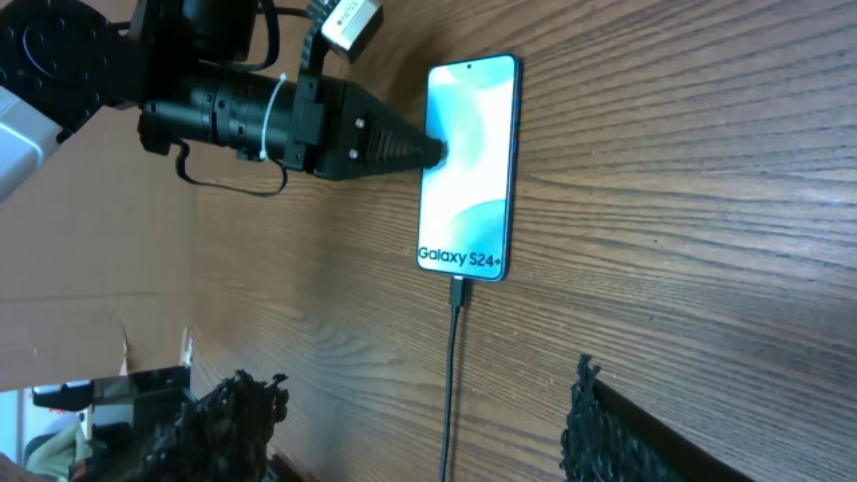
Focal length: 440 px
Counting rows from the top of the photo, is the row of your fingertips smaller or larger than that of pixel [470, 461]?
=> smaller
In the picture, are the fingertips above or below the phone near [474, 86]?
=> below
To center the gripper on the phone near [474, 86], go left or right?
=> right
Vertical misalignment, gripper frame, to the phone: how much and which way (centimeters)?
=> up by 4.1 centimetres
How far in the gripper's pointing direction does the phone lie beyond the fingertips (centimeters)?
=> 26.5 centimetres
